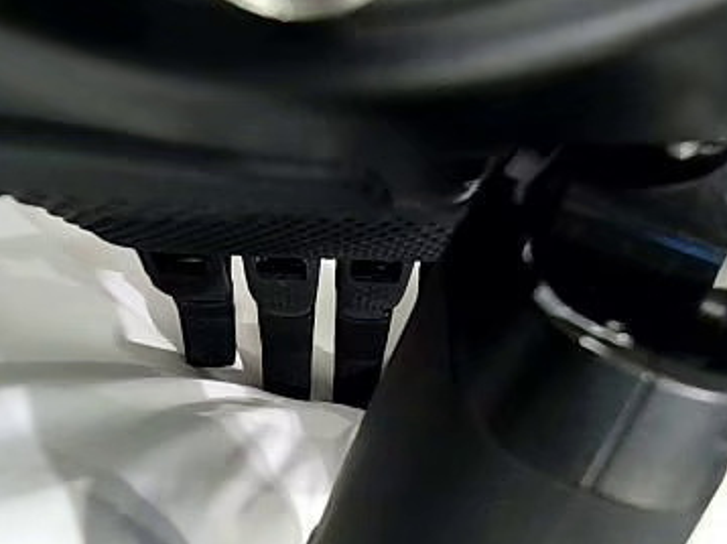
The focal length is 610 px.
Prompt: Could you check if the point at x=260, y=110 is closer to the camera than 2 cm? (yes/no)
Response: No

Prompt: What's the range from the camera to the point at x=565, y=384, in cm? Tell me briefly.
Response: From where the picture was taken, the point at x=565, y=384 is about 5.0 cm away.

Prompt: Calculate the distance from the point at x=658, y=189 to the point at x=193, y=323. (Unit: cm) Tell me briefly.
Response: Measured point to point, the point at x=658, y=189 and the point at x=193, y=323 are 12.3 cm apart.

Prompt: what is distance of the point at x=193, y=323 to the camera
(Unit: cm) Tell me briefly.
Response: The distance between the lens and the point at x=193, y=323 is 15.7 cm.

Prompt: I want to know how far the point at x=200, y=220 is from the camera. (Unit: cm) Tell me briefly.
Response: The point at x=200, y=220 has a depth from the camera of 7.3 cm.

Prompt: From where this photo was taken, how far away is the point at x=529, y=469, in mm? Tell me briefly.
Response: The distance from the camera to the point at x=529, y=469 is 52 mm.

